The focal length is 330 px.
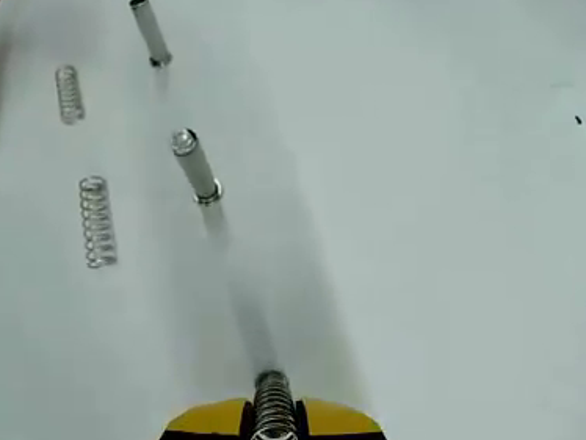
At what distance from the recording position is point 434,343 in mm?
161

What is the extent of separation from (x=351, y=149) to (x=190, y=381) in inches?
6.09

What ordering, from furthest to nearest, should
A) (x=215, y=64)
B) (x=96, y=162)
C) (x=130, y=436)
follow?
(x=215, y=64), (x=96, y=162), (x=130, y=436)

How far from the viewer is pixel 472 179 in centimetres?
19.3

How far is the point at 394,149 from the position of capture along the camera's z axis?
0.193m

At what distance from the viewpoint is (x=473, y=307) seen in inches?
6.64

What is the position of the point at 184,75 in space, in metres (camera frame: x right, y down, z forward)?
(-0.070, -0.098, 0.199)

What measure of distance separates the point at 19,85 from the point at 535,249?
41.9cm

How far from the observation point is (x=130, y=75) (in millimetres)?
198

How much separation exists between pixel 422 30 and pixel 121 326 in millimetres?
308

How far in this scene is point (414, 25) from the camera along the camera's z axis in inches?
9.28

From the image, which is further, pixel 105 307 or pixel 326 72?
pixel 326 72

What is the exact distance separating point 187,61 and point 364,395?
233 millimetres

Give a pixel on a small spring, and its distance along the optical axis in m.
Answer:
(274, 412), 0.109 m

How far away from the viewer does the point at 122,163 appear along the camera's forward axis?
0.582 feet

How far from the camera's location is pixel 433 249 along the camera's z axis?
0.176m

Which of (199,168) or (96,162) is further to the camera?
(96,162)

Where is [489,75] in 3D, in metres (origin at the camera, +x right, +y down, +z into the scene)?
(0.168, -0.126, 0.228)
